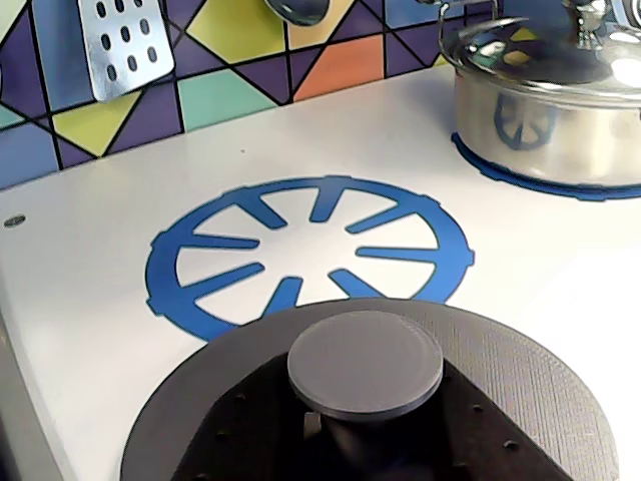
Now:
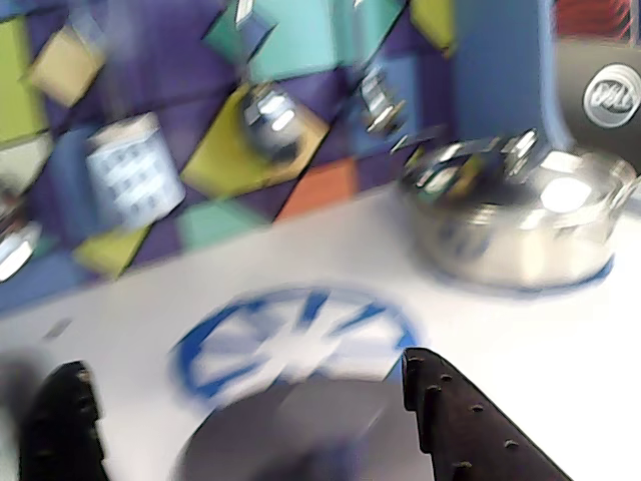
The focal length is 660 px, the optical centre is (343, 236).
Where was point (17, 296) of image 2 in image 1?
out of view
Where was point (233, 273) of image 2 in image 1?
[233, 153]
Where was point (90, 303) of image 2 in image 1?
[60, 182]
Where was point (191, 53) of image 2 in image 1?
out of view
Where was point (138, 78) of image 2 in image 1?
out of view
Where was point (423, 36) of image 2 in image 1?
out of view
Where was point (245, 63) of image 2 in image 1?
out of view
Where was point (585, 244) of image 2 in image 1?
out of view
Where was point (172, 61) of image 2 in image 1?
out of view
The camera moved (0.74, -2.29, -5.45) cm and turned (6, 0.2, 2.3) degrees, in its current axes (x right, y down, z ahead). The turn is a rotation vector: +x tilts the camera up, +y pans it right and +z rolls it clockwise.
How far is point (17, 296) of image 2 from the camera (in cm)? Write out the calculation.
Same point in image 1: out of view, so can't triangulate
Depth ≈ 30.8 cm
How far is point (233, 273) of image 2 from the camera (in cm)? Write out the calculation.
Same point in image 1: (233, 153)
Lens distortion: small
With the camera's turn undone = (233, 153) rotated by (-6, -0.2, -2.3) degrees = (230, 227)
Disparity in y = 227 − 273 = -46 px
Pixels from centre = 227 − 236 = -9 px
Depth = (focal length × move down − pixels from centre × move ahead) ÷ disparity = (660 × (-2.29) − (-9) × (-5.45)) ÷ (-46) = (-1511.4 − 49.05) ÷ (-46) = -1560.45 ÷ (-46) = 33.9 cm
